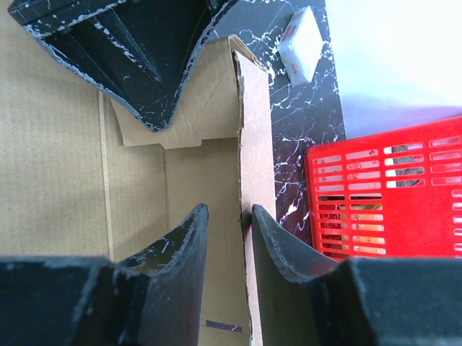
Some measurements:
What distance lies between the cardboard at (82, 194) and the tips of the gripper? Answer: 0.093m
